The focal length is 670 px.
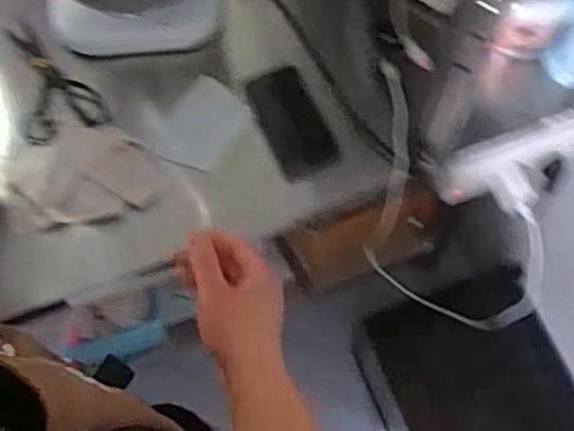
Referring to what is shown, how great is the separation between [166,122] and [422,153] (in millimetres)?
342

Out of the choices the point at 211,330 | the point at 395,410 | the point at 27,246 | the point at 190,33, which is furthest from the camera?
the point at 395,410

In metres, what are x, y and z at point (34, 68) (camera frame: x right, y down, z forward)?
(-0.335, -0.195, 0.896)

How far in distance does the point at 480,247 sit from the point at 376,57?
0.57 m

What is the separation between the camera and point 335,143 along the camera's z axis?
0.85 m

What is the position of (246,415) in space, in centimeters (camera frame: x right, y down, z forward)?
(-2.8, 14.0, 47.2)

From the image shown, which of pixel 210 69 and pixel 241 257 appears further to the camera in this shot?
pixel 210 69

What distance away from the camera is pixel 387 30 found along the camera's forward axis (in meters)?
0.87

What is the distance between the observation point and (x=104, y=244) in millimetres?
806

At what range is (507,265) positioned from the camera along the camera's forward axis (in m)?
1.29

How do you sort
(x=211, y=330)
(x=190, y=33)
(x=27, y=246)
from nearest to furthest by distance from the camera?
(x=211, y=330)
(x=27, y=246)
(x=190, y=33)

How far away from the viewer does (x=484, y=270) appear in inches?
51.77

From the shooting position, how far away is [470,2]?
0.83m

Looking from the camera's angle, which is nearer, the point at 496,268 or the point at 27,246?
the point at 27,246

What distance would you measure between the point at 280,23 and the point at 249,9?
0.05 meters

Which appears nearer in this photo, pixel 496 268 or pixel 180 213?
pixel 180 213

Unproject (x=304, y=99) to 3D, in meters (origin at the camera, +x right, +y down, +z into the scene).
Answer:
(0.023, -0.150, 0.864)

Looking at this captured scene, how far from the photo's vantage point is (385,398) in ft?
4.30

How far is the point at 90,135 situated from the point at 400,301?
0.70 meters

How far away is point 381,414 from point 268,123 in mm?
699

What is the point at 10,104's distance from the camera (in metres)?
0.88

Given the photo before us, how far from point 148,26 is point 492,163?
479 mm

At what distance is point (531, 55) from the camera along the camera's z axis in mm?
882
